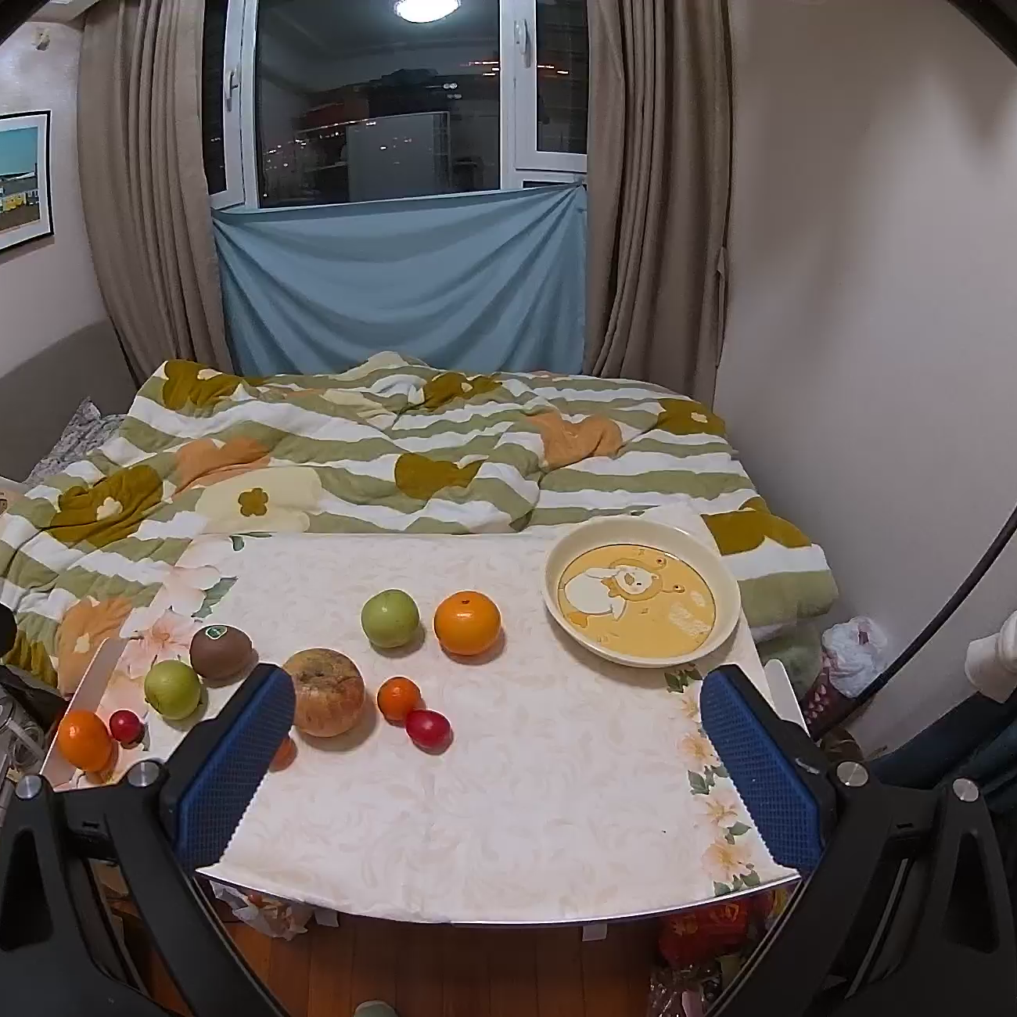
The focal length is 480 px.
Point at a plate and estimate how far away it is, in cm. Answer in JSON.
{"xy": [640, 591], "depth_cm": 47.2}
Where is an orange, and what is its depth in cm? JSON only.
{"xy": [465, 619], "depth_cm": 40.0}
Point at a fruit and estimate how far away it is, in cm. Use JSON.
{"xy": [392, 619], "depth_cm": 40.4}
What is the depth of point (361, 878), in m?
0.260
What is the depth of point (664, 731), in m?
0.355
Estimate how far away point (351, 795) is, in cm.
31.3
